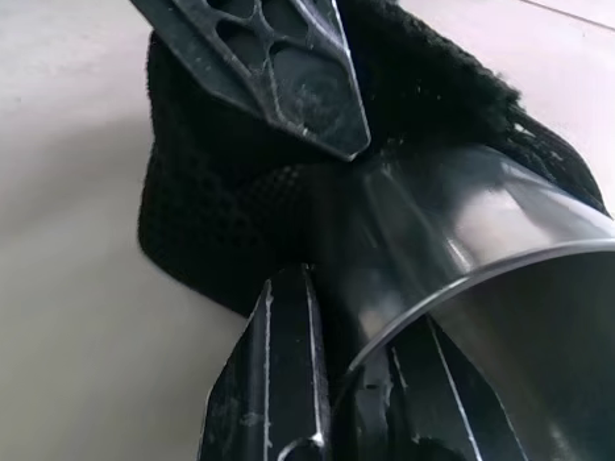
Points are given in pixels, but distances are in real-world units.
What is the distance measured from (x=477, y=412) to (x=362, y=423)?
0.014 m

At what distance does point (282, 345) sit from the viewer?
2.63 inches

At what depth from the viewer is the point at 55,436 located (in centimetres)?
10.7

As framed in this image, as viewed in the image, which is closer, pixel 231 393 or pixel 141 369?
pixel 231 393

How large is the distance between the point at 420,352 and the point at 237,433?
2.6cm

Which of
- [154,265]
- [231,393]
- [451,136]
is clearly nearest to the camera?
[231,393]

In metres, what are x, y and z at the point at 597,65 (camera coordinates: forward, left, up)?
(0.200, -0.108, 0.062)

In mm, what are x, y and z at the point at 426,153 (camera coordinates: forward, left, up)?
(87, -19, 13)

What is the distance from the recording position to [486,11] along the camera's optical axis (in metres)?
0.232

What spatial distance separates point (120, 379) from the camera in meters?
0.115

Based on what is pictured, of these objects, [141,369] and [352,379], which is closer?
[352,379]

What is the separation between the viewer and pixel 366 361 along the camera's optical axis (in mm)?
68

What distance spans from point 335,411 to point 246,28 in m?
0.056

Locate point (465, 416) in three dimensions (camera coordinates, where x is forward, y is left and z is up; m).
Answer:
(0.062, -0.018, -0.022)

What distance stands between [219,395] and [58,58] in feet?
0.718

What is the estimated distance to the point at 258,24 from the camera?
0.077 meters

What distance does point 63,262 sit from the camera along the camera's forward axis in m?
0.140

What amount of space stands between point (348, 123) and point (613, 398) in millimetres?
60

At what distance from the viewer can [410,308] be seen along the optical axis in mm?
66

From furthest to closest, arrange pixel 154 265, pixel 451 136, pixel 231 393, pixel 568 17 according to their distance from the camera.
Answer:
1. pixel 568 17
2. pixel 154 265
3. pixel 451 136
4. pixel 231 393

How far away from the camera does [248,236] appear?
0.377ft

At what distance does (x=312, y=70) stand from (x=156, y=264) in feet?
0.251

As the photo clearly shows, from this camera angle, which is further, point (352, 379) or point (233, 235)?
point (233, 235)
